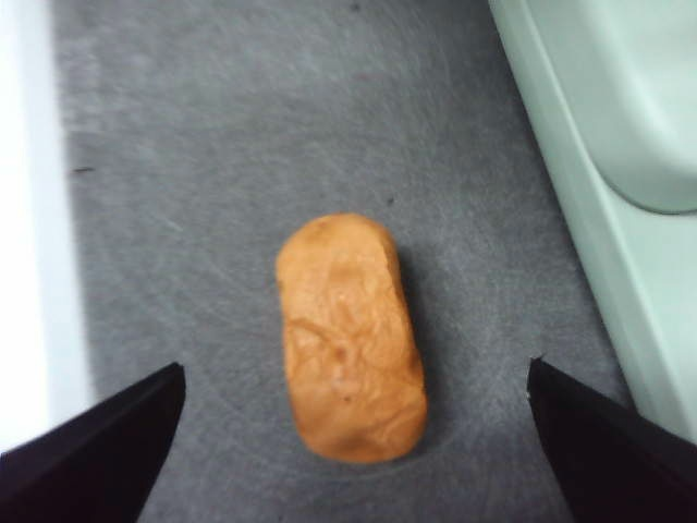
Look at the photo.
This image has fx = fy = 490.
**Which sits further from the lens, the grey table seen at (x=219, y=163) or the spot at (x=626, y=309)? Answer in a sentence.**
That would be the grey table seen at (x=219, y=163).

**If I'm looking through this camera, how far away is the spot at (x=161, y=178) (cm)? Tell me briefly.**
About 23.0 cm.

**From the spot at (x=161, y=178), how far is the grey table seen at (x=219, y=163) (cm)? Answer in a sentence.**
I get 2.7 cm.

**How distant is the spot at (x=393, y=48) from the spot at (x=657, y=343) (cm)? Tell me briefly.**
~18.2 cm

